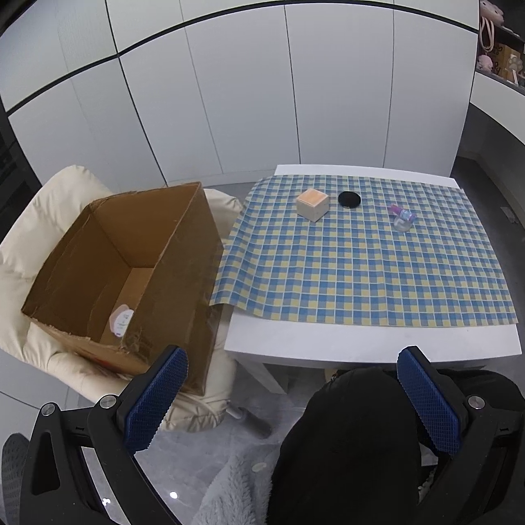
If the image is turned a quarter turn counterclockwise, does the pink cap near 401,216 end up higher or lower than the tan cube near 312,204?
Higher
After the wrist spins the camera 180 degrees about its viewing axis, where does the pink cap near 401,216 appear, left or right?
Left
